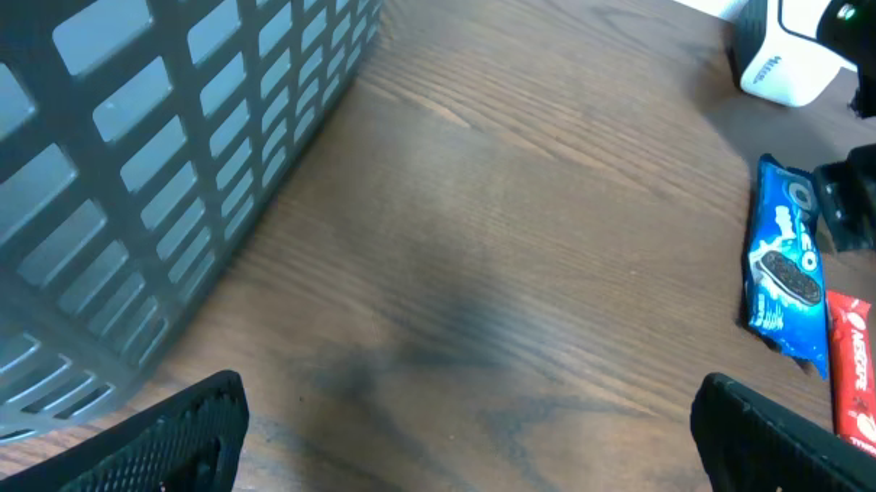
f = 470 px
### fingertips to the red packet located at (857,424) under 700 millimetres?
yes

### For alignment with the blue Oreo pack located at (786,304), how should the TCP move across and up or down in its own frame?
right 229 millimetres, then down 120 millimetres

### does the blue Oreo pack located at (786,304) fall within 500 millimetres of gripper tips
yes

